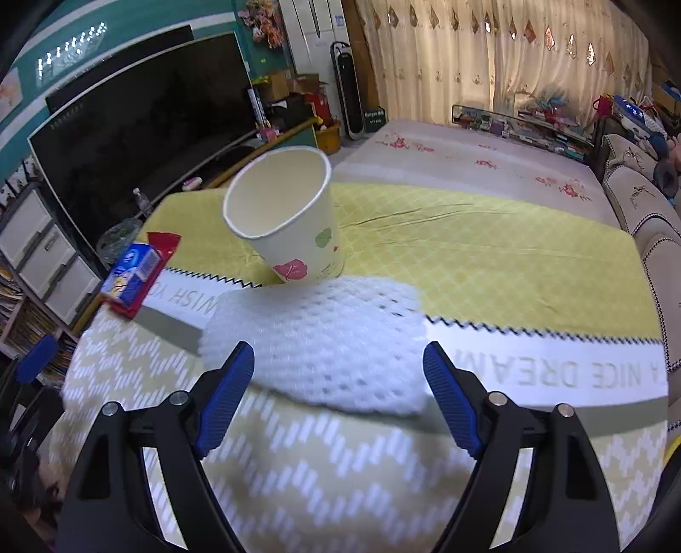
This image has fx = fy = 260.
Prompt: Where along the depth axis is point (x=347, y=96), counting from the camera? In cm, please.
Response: Approx. 177.6 centimeters.

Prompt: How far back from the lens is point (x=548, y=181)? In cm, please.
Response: Approx. 110.4 centimeters.

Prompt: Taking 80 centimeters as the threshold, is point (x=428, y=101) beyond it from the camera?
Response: Yes.

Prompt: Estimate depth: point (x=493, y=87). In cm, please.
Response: Approx. 158.4 centimeters.

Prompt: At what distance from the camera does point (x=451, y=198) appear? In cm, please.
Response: Approx. 20.5 centimeters.

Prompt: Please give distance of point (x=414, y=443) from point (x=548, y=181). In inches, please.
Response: Approx. 67.0 inches.

